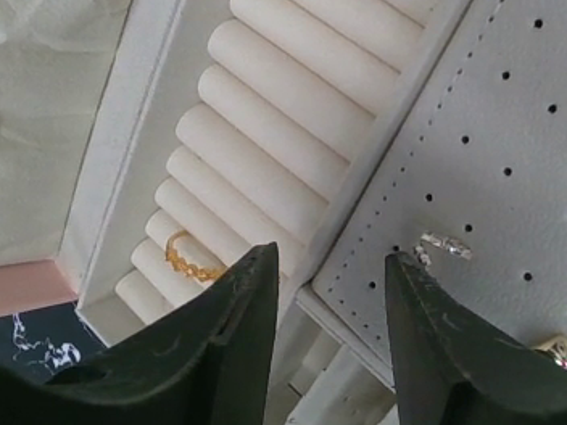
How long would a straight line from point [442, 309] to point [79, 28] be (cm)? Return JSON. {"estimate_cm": 12.5}
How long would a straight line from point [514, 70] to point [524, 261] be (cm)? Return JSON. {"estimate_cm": 4.1}
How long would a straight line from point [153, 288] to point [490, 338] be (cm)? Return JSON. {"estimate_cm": 15.1}
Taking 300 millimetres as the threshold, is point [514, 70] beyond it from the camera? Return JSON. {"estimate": false}
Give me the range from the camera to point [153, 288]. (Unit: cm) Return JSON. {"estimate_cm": 22.1}
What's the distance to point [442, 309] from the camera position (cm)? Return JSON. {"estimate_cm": 10.3}
